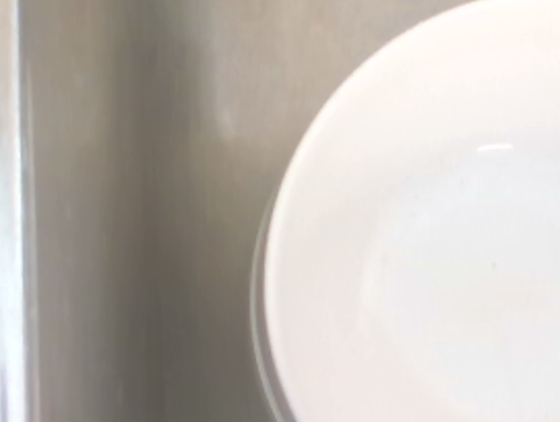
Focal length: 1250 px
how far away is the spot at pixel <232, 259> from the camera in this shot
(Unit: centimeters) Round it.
41
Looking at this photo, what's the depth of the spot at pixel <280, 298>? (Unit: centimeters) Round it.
31
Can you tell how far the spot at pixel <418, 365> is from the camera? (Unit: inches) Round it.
13
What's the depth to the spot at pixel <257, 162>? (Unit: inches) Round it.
16
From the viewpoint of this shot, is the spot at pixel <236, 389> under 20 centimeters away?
no
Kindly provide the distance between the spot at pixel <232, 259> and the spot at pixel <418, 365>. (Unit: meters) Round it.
0.09
